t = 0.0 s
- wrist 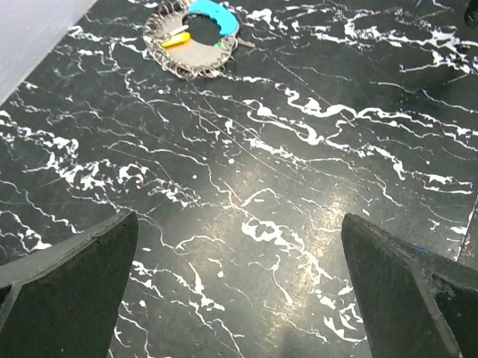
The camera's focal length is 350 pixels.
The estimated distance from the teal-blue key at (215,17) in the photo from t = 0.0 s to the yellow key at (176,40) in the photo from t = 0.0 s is 73 millimetres.
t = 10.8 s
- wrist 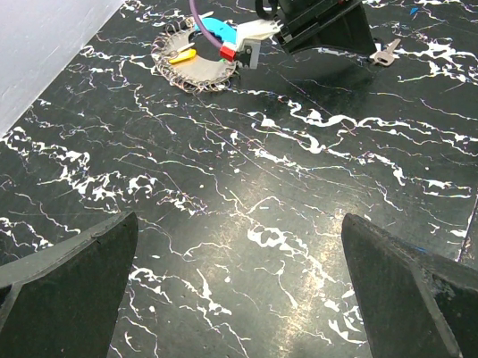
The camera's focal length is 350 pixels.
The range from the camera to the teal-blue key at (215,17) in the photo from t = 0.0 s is 557 millimetres.
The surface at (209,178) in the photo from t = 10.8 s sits 452 millimetres from the camera.
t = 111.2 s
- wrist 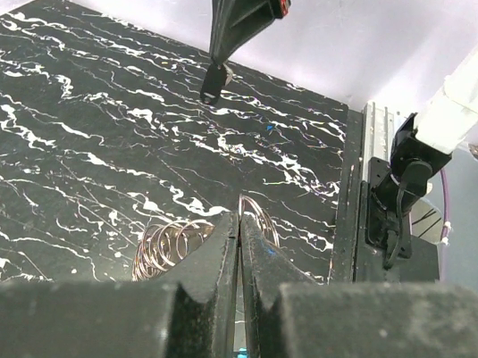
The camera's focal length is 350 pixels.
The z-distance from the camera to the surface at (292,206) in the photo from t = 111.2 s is 525 millimetres.
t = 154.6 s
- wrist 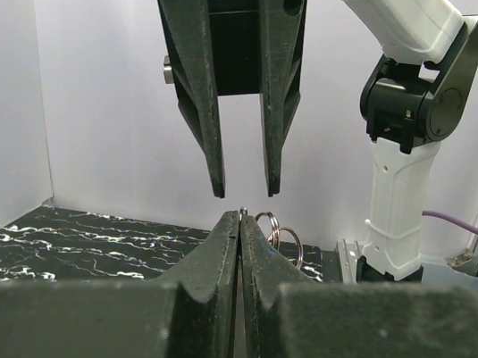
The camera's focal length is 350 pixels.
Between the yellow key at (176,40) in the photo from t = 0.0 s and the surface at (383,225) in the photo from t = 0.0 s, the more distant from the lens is the yellow key at (176,40) in the photo from t = 0.0 s.
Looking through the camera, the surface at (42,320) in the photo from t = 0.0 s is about 80 millimetres away.
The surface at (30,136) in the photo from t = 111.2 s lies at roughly 495 millimetres from the camera.
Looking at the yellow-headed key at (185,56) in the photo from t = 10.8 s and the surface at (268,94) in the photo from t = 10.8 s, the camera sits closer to the surface at (268,94) in the photo from t = 10.8 s.
